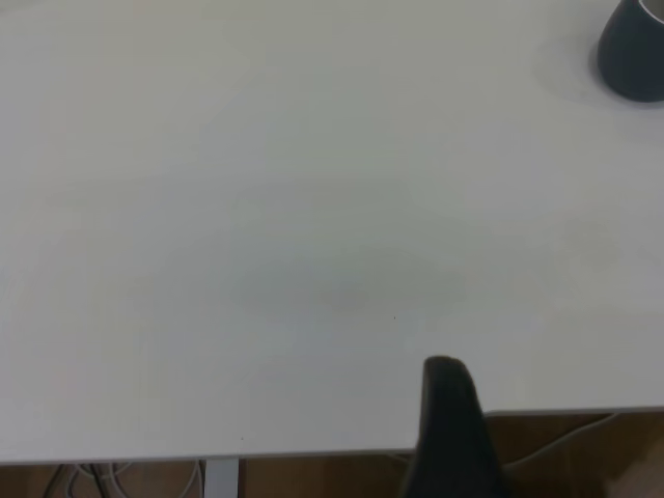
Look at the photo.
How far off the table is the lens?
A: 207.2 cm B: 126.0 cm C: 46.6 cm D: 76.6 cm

C

